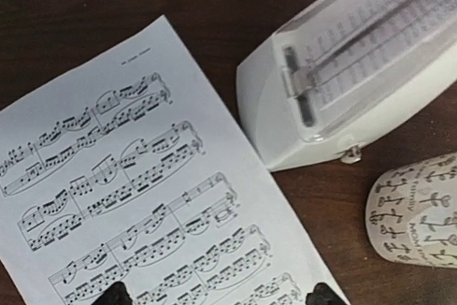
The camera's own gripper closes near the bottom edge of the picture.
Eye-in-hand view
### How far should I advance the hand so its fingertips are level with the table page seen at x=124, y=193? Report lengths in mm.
Approximately 118 millimetres.

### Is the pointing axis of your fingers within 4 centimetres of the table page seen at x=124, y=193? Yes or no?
no

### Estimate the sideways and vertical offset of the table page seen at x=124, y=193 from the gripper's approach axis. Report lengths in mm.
Move the gripper 67 millimetres left and 39 millimetres down.

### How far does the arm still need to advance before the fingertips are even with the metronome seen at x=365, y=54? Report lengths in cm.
It's 8.2 centimetres.

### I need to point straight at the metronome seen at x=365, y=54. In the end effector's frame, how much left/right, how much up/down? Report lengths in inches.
The in-plane displacement from the gripper axis to the metronome seen at x=365, y=54 amounts to 2.9 inches right and 2.6 inches up.

